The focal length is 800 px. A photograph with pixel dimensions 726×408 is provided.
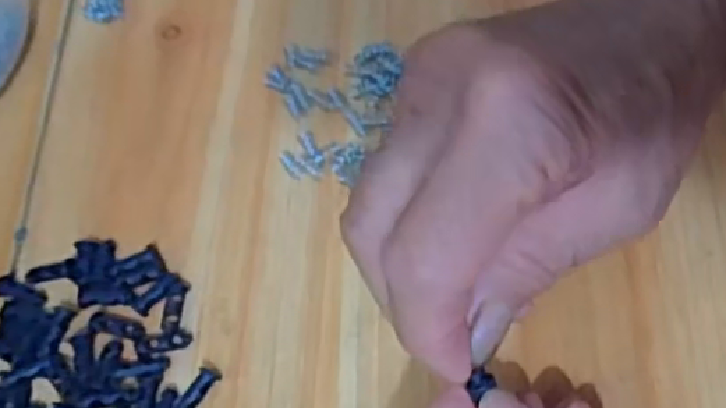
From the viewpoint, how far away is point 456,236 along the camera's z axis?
0.178 metres

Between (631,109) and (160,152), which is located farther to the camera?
(160,152)

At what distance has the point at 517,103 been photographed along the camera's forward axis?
17.3 cm

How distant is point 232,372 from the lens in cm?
27.5

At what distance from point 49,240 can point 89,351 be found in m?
0.048

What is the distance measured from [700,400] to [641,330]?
0.095 ft

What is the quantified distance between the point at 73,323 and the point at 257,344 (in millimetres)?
61

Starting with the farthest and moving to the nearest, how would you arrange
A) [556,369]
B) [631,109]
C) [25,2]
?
1. [25,2]
2. [556,369]
3. [631,109]

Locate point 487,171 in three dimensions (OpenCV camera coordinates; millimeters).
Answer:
(28, -7, 176)

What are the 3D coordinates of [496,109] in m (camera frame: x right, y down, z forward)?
(0.030, -0.021, 0.174)

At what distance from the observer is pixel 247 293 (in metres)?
0.288

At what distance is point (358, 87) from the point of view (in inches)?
12.41

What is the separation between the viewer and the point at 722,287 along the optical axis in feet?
0.802

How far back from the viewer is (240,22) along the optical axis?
0.343m

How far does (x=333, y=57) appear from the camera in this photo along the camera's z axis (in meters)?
0.326

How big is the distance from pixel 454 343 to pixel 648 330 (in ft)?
0.275

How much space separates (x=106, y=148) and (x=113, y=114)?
1.5 cm

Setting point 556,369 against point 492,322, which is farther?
point 556,369

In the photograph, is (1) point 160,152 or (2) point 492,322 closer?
(2) point 492,322

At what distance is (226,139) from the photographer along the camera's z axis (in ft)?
1.056

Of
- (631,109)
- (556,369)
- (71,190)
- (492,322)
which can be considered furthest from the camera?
(71,190)

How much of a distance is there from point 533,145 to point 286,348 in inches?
5.18

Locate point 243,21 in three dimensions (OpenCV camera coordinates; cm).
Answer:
(-4.3, -7.1, 34.3)
